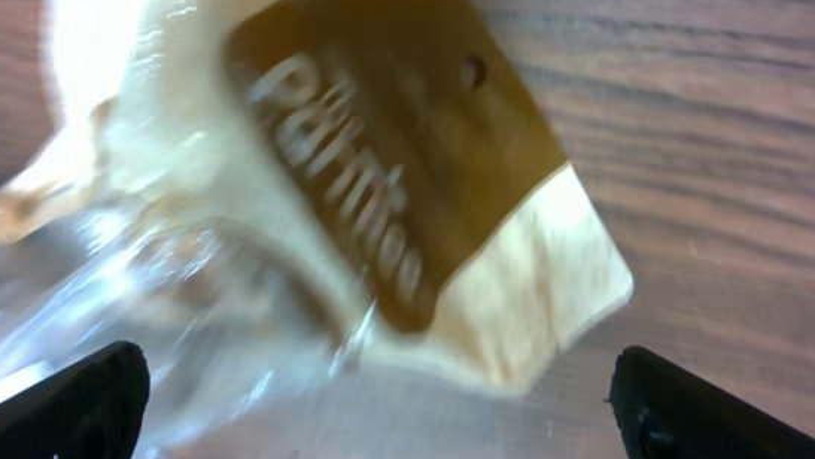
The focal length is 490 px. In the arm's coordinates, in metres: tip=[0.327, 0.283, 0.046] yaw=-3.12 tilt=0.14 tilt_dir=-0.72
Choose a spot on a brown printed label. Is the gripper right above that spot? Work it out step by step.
Brown printed label: at (389, 102)
Going straight down, the gripper lands at: (385, 350)
Offset right in the picture ≈ -0.001 m
Offset up in the picture ≈ 0.050 m
Picture right, in the arm's axes = (cos(yaw), sin(yaw)) = (cos(-3.12), sin(-3.12)) = (-1.000, -0.022)
Picture up, in the arm's axes = (-sin(yaw), cos(yaw)) = (0.022, -1.000)
Move = offset right × picture right + offset up × picture up = -0.001 × (-1.000, -0.022) + 0.050 × (0.022, -1.000) = (0.002, -0.050) m
Target = tip + move = (0.327, 0.283) + (0.002, -0.050) = (0.329, 0.233) m
Length of the move = √(0.002² + (-0.050)²) = 0.050 m
Lined up (within 0.02 m)? 0.050 ≥ 0.02, so no
